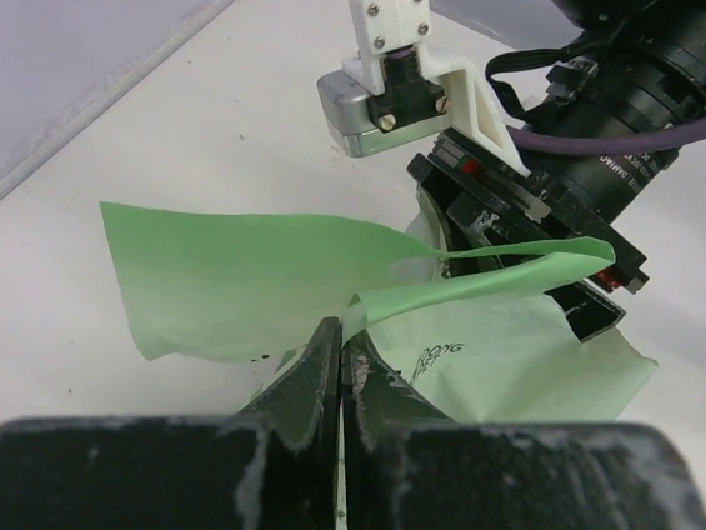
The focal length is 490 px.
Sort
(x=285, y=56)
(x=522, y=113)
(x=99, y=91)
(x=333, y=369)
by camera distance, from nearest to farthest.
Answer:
(x=333, y=369) < (x=522, y=113) < (x=99, y=91) < (x=285, y=56)

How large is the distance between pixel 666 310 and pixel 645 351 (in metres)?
0.056

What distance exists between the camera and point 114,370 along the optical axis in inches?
15.53

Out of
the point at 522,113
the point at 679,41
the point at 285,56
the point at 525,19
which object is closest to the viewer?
the point at 679,41

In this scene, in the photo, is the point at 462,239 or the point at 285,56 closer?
the point at 462,239

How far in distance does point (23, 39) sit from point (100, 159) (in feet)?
0.391

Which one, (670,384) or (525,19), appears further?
(525,19)

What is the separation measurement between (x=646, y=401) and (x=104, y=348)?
472 millimetres

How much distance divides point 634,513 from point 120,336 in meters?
0.436

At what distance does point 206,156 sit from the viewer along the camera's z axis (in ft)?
1.638

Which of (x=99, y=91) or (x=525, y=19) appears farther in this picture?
(x=525, y=19)

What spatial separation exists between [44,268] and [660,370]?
1.854 ft

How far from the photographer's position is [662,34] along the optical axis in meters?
0.178

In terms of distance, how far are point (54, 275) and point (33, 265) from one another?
0.87 inches

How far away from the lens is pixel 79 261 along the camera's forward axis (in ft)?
1.418

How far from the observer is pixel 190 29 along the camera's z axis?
0.567 meters

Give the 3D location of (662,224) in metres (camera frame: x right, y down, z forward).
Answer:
(0.336, -0.044, 0.527)

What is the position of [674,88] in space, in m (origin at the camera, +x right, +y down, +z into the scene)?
(0.120, -0.066, 0.182)

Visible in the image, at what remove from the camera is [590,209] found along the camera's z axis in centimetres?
19.4

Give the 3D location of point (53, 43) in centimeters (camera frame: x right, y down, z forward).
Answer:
(-26.6, -19.7, 42.5)

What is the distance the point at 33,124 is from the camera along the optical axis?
1.470 ft

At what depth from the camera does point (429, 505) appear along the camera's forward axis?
1.19 inches

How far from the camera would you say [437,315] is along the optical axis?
171 mm
